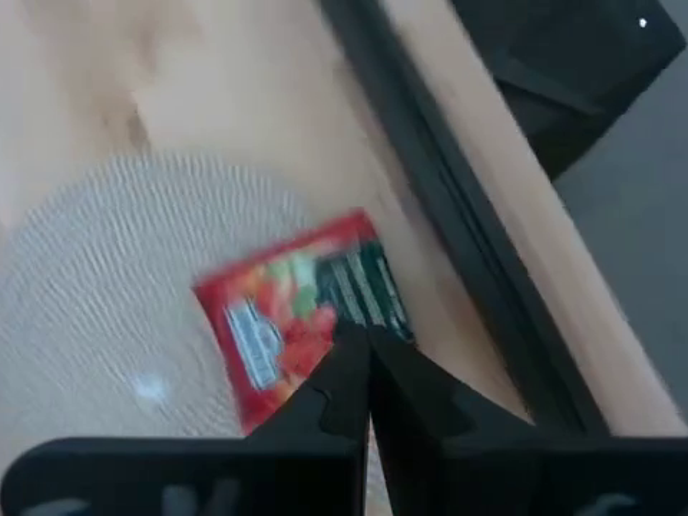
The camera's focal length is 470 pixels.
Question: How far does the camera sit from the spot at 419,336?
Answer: Roughly 18.0 centimeters.

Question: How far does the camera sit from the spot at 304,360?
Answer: Roughly 17.3 centimeters.

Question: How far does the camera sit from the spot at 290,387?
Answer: Roughly 17.3 centimeters.

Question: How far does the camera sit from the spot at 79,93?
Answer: Roughly 21.5 centimeters.

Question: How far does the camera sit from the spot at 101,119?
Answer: Roughly 21.2 centimeters.

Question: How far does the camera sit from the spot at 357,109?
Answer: Roughly 19.1 centimeters.

